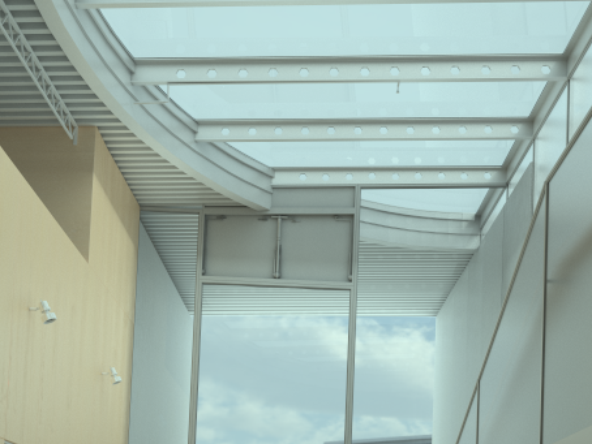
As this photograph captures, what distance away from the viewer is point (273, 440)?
13877mm

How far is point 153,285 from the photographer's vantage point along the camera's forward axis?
14487mm

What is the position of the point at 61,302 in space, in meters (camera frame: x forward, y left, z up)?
(10.29, 2.13, -0.75)

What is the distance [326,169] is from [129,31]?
448cm

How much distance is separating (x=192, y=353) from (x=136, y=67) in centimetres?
407

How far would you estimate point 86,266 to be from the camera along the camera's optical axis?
449 inches

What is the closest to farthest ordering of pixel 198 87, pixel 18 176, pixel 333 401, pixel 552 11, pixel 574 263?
pixel 574 263, pixel 18 176, pixel 552 11, pixel 198 87, pixel 333 401

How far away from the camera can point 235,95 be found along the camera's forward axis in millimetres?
12504

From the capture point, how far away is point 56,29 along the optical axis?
31.5 feet

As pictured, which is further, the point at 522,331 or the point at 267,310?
the point at 267,310

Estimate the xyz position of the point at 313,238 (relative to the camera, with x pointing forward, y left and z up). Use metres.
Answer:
(14.69, -0.23, -0.24)

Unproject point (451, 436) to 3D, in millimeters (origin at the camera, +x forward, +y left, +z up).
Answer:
(13868, -1984, -2695)

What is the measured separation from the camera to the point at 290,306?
14.4 m

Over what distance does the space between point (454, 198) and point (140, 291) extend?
4234mm

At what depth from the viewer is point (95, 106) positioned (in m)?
11.4

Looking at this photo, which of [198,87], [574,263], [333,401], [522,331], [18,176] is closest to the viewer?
[574,263]

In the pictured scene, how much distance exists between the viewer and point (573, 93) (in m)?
11.3

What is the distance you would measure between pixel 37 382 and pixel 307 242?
19.4ft

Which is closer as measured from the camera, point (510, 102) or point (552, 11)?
point (552, 11)

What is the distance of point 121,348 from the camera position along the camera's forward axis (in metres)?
13.4

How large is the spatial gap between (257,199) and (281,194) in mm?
444

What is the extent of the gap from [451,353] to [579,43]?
180 inches

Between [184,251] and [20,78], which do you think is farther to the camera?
[184,251]
